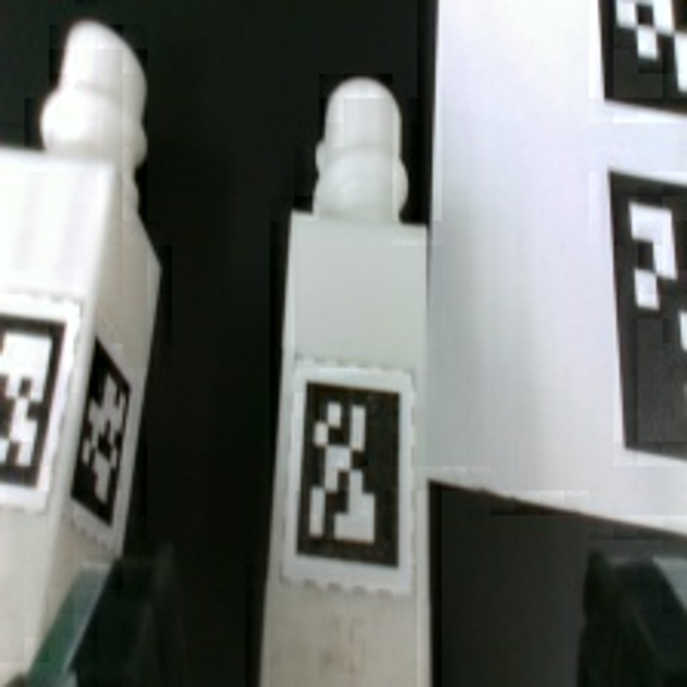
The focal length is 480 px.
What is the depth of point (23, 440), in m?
0.097
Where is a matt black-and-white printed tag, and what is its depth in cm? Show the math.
Position in the image: (348, 498)
Endpoints: (290, 475), (410, 478)
Apparent span = √((410 − 290)² + (478 − 475)²) = 120 px
Real span ≈ 2.4 cm
Distance = focal length × real span ÷ apparent span = 480 × 2.4 ÷ 120 = 9.6 cm
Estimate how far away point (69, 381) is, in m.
0.100
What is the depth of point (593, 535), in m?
0.123
